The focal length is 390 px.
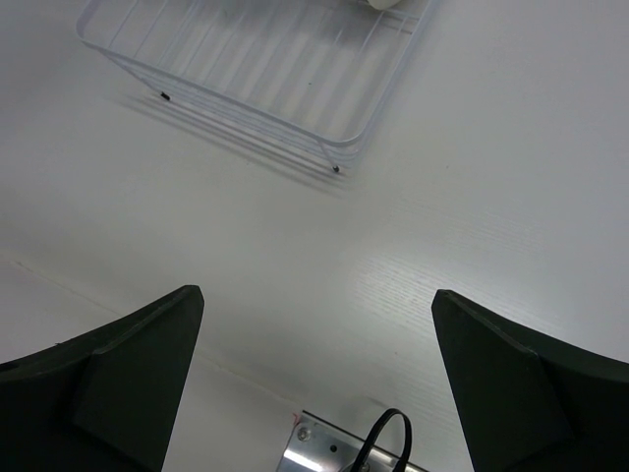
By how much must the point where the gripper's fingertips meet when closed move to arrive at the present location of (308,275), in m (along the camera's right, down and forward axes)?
(-0.011, 0.014, 0.248)

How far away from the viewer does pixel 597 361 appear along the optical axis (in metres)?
0.08

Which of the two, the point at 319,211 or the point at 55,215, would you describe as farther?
the point at 55,215

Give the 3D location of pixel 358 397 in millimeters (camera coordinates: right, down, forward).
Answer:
(34, 148, 363)

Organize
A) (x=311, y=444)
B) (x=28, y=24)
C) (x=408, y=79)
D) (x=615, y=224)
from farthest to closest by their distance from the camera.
(x=28, y=24), (x=408, y=79), (x=615, y=224), (x=311, y=444)

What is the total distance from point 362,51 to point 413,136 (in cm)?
12.3

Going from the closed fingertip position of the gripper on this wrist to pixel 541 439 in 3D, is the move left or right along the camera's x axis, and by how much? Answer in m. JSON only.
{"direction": "right", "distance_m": 0.047}

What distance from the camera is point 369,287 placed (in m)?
0.39

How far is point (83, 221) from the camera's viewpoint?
17.44 inches

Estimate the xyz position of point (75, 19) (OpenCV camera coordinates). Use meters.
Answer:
(-0.330, -0.297, 0.512)

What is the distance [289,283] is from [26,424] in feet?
1.10

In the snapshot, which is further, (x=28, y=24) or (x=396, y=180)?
(x=28, y=24)

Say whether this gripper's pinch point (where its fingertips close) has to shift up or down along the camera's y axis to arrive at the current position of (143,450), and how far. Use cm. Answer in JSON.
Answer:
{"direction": "down", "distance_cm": 3.4}

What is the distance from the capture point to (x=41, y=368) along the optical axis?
73 millimetres

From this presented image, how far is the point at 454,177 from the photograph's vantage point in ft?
1.32

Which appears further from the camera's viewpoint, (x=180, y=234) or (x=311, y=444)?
(x=180, y=234)

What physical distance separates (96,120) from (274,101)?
0.740 feet

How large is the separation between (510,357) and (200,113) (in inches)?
17.70

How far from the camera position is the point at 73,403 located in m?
0.07

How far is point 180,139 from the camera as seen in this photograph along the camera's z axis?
0.45m

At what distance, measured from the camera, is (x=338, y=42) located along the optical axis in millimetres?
455

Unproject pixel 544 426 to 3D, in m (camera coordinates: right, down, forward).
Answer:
(0.044, 0.037, 0.076)

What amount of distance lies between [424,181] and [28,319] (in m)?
0.45

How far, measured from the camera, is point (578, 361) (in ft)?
0.26

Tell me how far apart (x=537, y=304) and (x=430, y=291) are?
0.10 meters

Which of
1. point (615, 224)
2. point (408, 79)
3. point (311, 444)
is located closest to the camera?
point (311, 444)

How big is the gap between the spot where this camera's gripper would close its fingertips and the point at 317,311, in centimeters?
24.3
